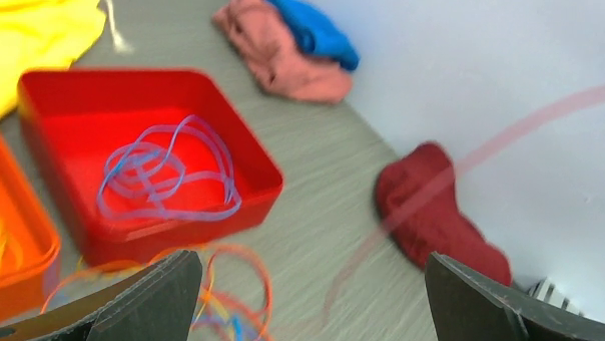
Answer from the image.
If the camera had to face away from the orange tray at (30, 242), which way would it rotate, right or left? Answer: Right
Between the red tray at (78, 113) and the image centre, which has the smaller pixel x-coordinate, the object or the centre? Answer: The object
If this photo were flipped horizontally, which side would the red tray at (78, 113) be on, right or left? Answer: Right
